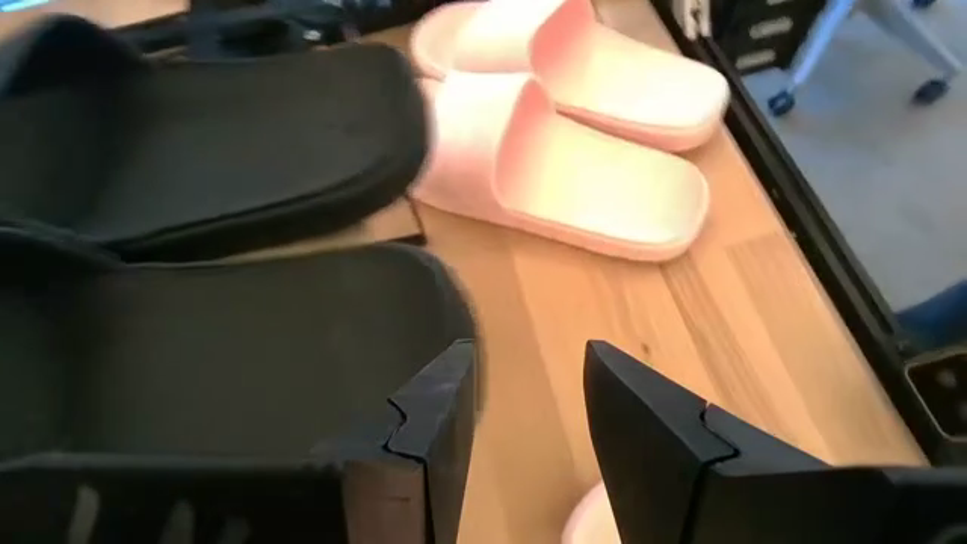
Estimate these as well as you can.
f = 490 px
Would you say the textured footbed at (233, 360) is to the right of my fingertips? no
On which side of the gripper does the black slide at (183, 159) appear in the picture, right or left? left
Does steering the gripper right carry it away from the pink slide at (632, 89)? no
Is the pink slide at (632, 89) supposed to come closer to the camera or go farther from the camera to get to the black slide at (183, 159)? closer
If the robot picked up the pink slide at (632, 89) and carried it over to the textured footbed, would it move up or down in the image? down
Moving the gripper 8 centimetres ahead, are its fingertips carried past the textured footbed? yes
